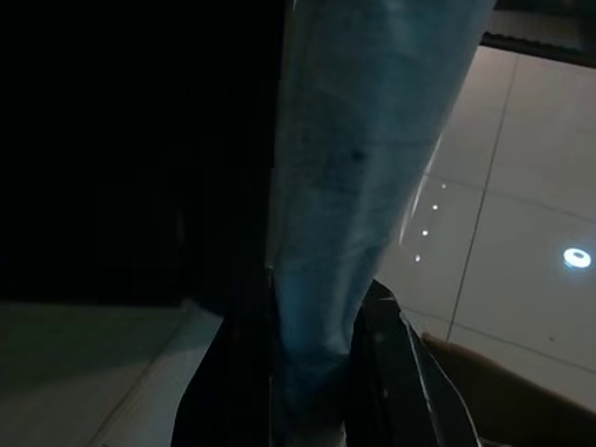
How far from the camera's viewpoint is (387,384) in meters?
0.07

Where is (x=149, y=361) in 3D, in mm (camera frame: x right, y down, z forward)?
(-263, 243, 972)

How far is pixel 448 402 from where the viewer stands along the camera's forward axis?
0.07 meters

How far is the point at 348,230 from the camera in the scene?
67 millimetres

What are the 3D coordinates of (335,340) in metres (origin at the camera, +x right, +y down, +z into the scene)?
(0.005, 0.016, 0.077)

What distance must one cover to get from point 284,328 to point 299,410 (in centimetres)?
1.7

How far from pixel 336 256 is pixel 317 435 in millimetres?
35

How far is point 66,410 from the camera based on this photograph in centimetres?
90.1

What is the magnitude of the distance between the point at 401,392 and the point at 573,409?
0.78 meters

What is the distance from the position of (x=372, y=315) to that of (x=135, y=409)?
919mm

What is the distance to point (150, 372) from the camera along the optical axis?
0.95m

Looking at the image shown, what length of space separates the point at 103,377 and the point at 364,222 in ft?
3.23

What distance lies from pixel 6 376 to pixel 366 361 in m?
1.04

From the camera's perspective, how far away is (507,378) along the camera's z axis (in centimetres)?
76.4

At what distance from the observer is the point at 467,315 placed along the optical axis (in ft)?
3.49

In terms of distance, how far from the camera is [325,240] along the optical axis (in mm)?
68

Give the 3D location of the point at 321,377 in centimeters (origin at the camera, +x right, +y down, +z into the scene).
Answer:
(0.3, 2.2, 8.0)

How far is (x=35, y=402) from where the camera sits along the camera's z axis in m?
0.91
